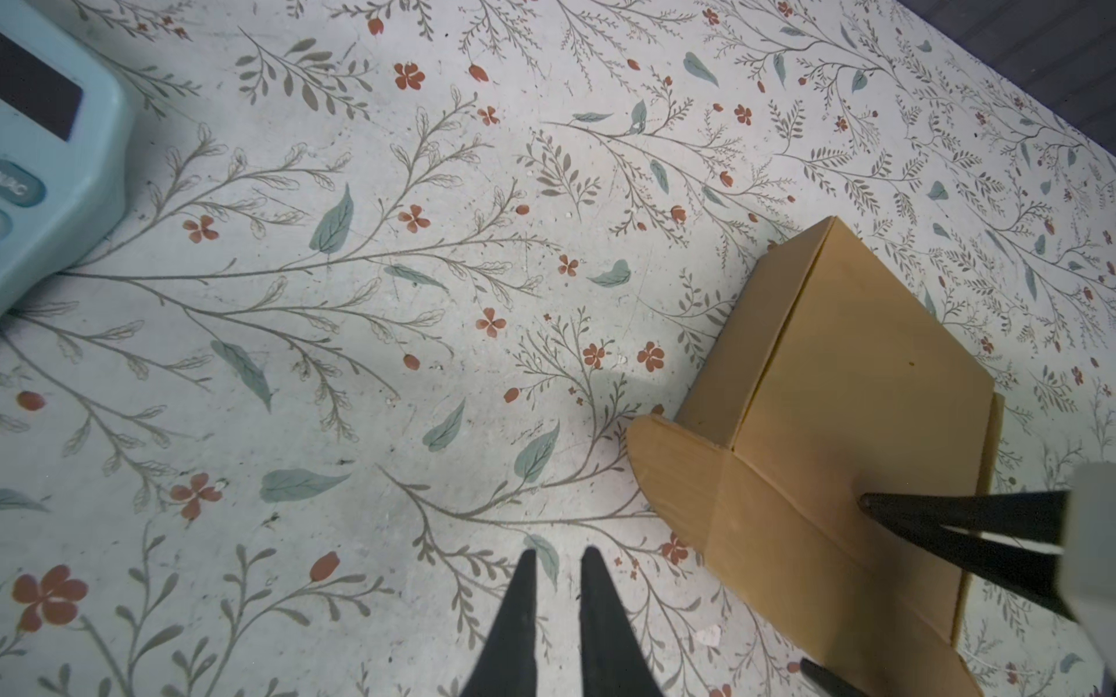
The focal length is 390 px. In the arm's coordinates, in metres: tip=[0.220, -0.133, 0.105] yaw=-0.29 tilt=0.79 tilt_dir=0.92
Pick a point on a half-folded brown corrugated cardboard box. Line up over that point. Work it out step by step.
Half-folded brown corrugated cardboard box: at (846, 384)
Going straight down, the gripper lands at: (490, 516)
Gap right in the image ≈ 0.162 m
Gap up in the image ≈ 0.056 m
Image right, in the arm's axes = (cos(yaw), sin(yaw)) = (cos(-0.29), sin(-0.29)) = (0.958, -0.286)
Image up, in the arm's axes = (-sin(yaw), cos(yaw)) = (0.286, 0.958)
Move = gap right · image right + gap up · image up = 0.162 · (0.958, -0.286) + 0.056 · (0.286, 0.958) = (0.171, 0.007) m
Target = tip + move = (0.220, -0.133) + (0.171, 0.007) = (0.391, -0.126) m
Distance to move = √(0.171² + 0.007²) = 0.171 m
Lined up to begin with (within 0.02 m)? 0.171 ≥ 0.02, so no
